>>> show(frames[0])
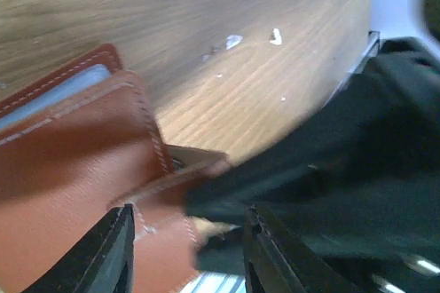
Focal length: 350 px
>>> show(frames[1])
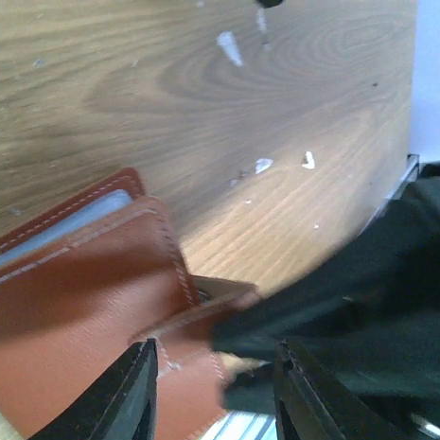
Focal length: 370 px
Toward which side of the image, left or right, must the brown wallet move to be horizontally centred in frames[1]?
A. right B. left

A.

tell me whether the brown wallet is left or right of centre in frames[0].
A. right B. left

B.

